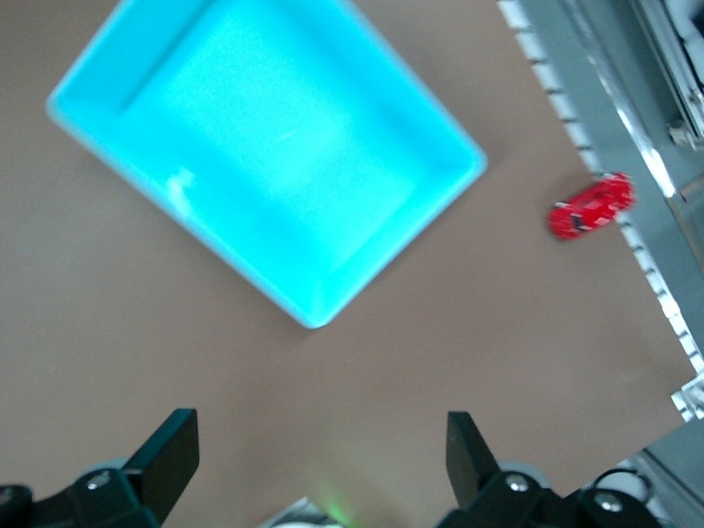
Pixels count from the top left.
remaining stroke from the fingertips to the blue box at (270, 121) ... 33.9 centimeters
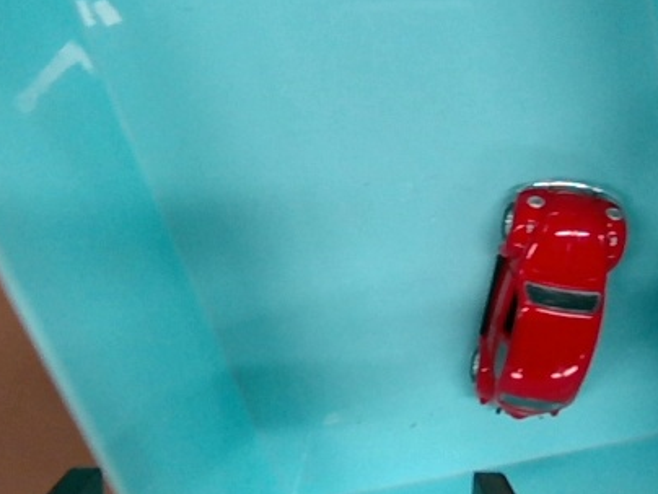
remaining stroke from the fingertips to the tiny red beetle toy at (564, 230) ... 9.2 centimeters
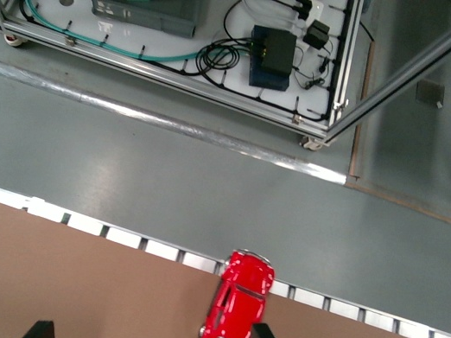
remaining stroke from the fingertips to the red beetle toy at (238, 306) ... 12.9 centimeters
